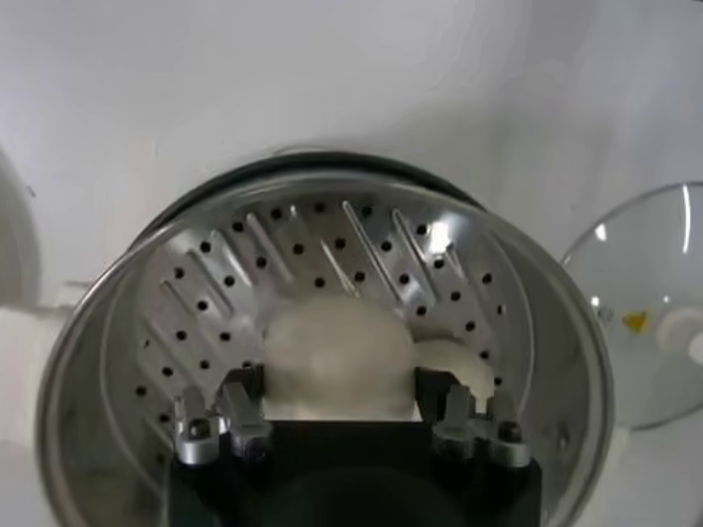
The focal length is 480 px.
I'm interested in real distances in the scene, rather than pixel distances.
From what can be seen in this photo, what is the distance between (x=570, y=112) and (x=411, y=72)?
0.155 m

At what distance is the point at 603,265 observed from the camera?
500 mm

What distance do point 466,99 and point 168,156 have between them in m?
0.261

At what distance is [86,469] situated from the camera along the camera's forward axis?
0.261 m

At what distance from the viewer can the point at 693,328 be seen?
19.22 inches

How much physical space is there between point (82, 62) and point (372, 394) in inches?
13.05

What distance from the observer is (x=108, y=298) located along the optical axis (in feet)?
0.817

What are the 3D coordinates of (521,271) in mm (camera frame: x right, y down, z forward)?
(100, 5, 289)

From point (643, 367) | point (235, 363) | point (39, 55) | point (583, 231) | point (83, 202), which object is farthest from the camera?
point (643, 367)

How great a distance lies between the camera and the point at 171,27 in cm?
35.7

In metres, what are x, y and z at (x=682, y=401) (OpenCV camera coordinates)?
(0.389, 0.163, 0.586)

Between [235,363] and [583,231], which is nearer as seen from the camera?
[235,363]

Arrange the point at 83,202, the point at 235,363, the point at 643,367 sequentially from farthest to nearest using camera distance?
the point at 643,367, the point at 83,202, the point at 235,363

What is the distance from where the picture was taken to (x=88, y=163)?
37.5cm

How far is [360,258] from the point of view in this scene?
0.923 ft

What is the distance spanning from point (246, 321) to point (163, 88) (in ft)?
0.696

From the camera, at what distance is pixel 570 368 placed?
28.0 cm

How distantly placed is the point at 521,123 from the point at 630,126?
0.109 metres

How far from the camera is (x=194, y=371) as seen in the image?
29.4 cm

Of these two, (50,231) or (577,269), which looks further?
(577,269)

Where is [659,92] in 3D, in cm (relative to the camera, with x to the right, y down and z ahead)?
(28.2, -15.7, 45.8)

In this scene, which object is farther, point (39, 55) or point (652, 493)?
point (652, 493)

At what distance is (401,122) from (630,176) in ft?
0.780
